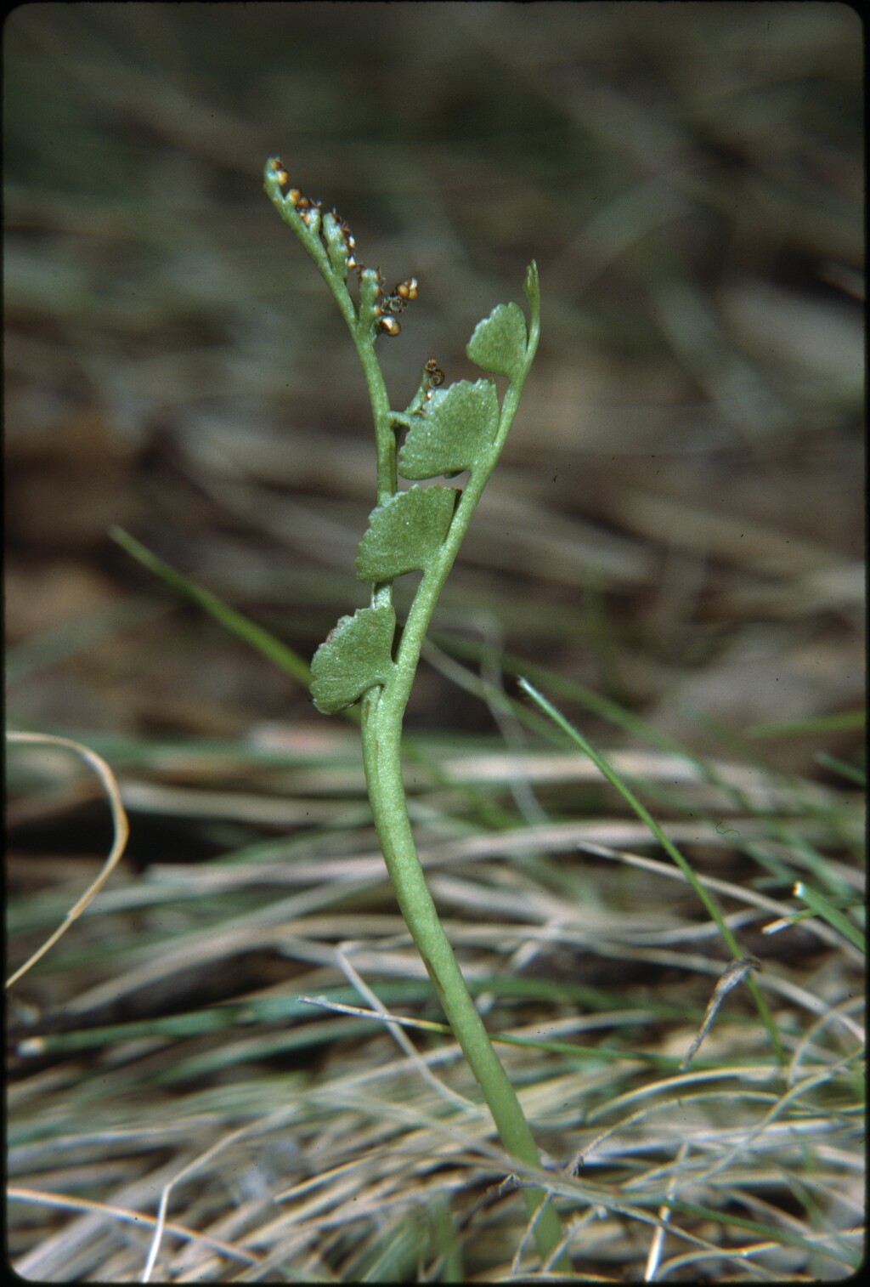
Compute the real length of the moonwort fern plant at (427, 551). 6.4 centimeters
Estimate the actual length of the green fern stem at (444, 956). 3.5 centimeters
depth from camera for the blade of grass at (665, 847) 8.6 centimeters
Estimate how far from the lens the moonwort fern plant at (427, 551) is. 7.6 centimeters
